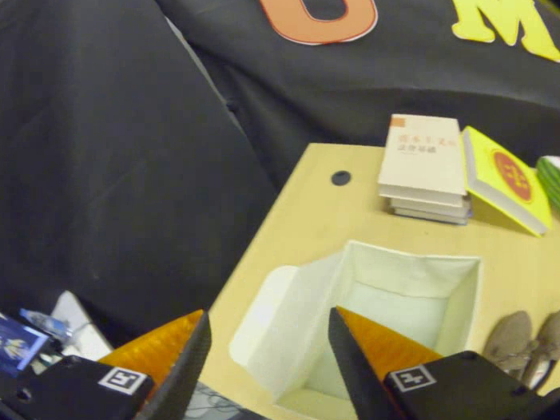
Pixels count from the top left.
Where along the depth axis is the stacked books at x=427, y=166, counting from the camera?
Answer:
424 millimeters
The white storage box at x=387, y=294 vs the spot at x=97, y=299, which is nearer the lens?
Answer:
the white storage box at x=387, y=294
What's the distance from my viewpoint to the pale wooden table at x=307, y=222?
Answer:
582 millimeters
